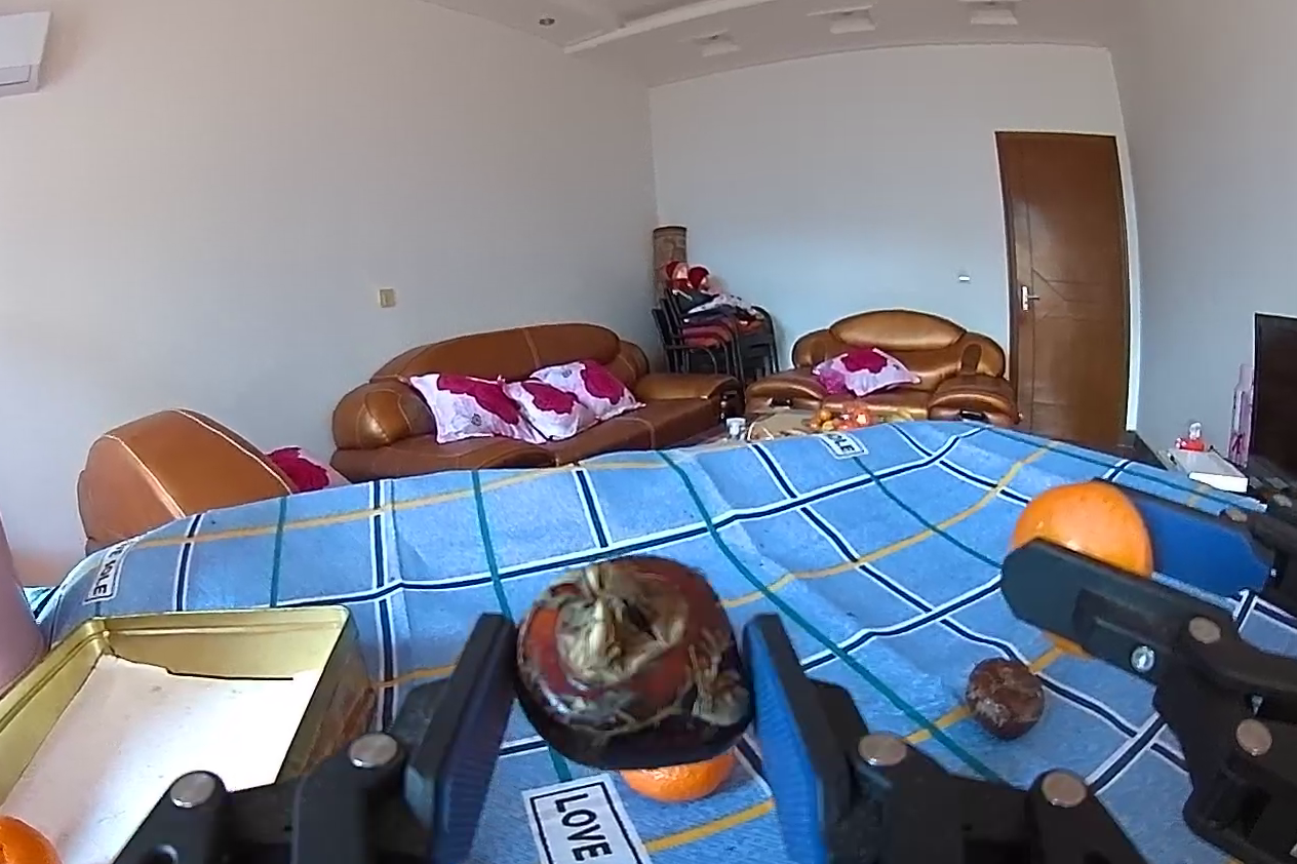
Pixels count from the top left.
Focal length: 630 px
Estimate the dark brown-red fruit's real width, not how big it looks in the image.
1.6 inches

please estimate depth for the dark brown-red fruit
4.0 inches

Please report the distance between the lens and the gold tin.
11.3 inches

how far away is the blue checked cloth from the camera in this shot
17.9 inches

